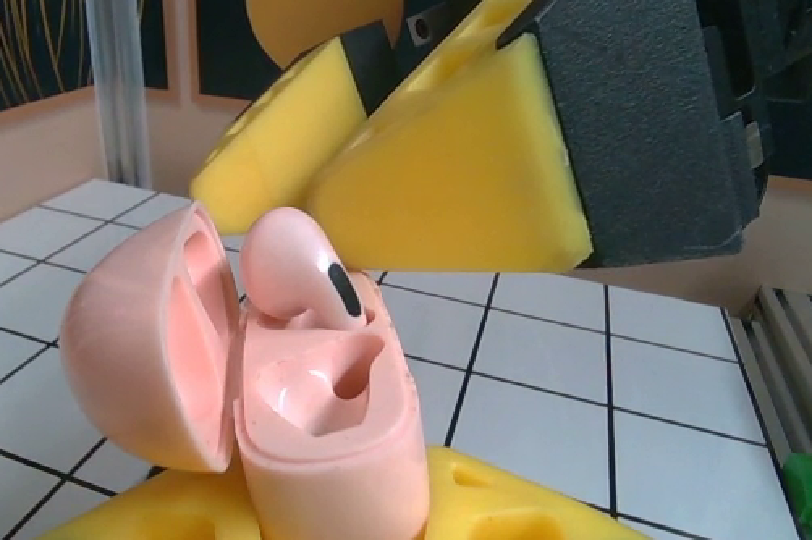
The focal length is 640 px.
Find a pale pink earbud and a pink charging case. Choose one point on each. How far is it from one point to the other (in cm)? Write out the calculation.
Pale pink earbud: at (291, 270), depth ≈ 8.3 cm
Pink charging case: at (165, 366), depth ≈ 6.1 cm
Difference in the image plane ≈ 1.4 cm
Depth difference = 8.3 − 6.1 = 2.2 cm
Total distance = √(difference in the image plane² + depth difference²) = √(1.4² + 2.2²) = 2.6 cm
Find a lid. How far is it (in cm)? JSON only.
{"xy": [152, 319], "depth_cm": 6.3}
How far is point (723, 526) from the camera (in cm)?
36.0
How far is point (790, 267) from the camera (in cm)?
60.9
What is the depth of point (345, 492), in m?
0.06
